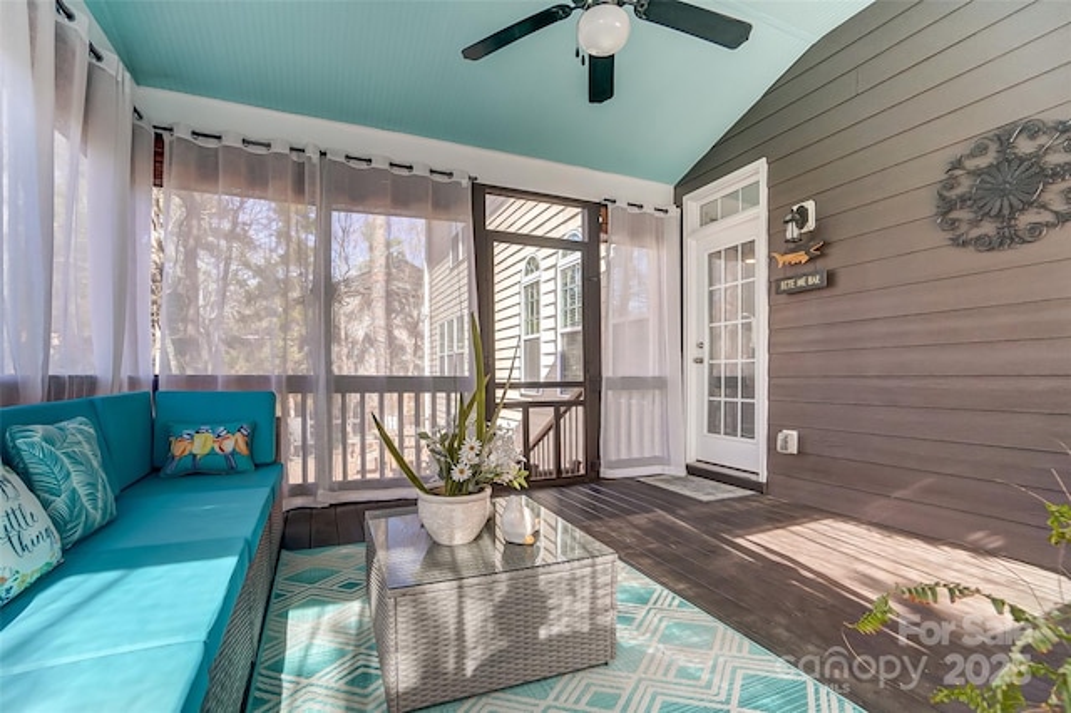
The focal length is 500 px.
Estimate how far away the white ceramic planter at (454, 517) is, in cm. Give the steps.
Edge pixels: (417, 513), (491, 513)
Actual size ≈ 24.0 cm
Size in the image = 491 - 417 = 74 px
Depth = focal length × actual size / size in the image = 500 × 24.0 / 74 = 162.2 cm
